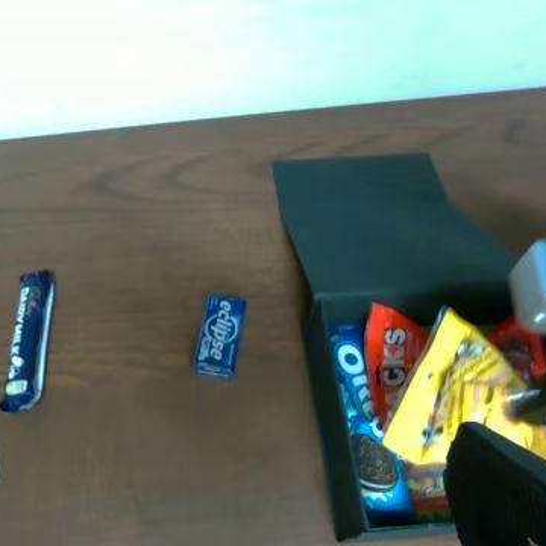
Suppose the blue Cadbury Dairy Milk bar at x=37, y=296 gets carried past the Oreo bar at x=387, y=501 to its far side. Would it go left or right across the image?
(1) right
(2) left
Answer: (1)
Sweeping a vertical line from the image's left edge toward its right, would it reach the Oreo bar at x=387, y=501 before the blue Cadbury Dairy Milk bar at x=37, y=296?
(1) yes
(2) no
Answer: (2)
